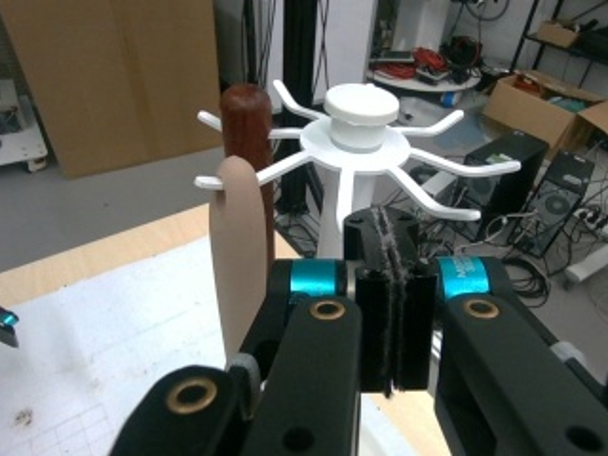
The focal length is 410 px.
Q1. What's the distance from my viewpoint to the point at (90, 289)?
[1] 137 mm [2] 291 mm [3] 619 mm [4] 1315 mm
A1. [3] 619 mm

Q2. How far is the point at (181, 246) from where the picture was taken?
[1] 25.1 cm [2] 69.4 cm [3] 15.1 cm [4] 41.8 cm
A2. [2] 69.4 cm

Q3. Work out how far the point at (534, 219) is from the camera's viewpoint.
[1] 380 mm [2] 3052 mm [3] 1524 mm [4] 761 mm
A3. [3] 1524 mm

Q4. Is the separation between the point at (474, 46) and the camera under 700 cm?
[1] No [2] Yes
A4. [2] Yes

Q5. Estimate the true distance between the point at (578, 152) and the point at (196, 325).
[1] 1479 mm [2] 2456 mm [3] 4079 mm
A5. [2] 2456 mm

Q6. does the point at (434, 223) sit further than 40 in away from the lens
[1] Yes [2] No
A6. [1] Yes

